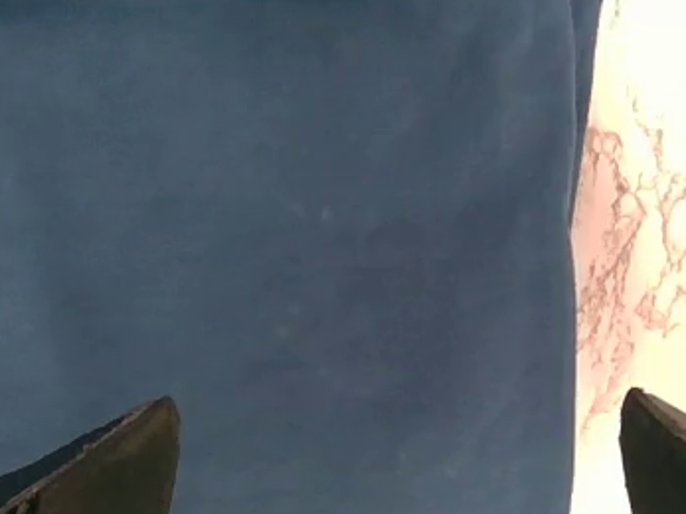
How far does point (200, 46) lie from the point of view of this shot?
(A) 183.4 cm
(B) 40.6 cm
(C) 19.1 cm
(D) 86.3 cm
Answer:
C
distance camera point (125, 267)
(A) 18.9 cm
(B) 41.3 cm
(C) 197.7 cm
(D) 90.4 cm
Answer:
A
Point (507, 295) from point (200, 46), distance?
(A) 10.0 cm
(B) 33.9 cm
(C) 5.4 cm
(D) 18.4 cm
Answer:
A
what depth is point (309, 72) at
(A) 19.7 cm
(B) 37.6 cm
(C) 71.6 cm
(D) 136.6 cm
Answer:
A
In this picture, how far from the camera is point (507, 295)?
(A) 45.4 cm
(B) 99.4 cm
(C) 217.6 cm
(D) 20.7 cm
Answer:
D
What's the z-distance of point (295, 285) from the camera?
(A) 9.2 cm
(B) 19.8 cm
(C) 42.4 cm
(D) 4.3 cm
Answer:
B
